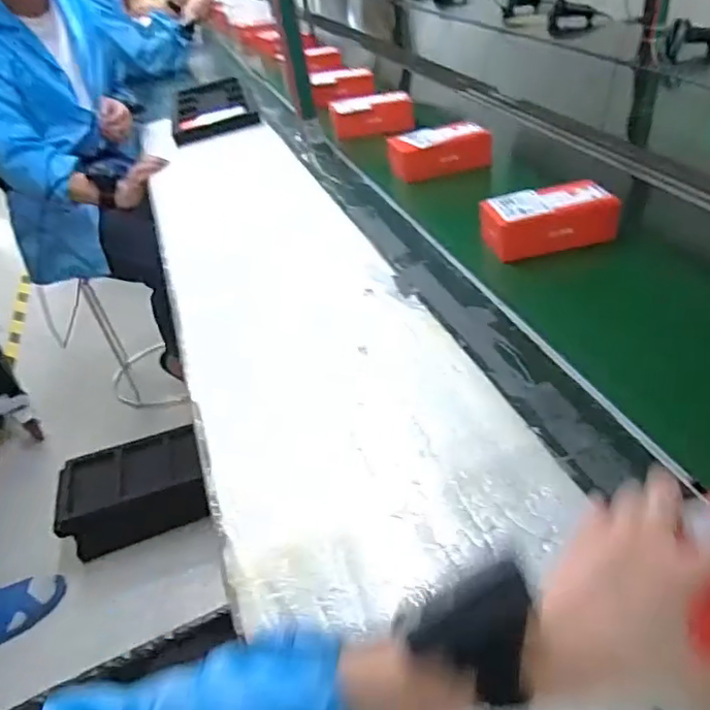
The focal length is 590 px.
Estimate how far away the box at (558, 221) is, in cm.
88.0
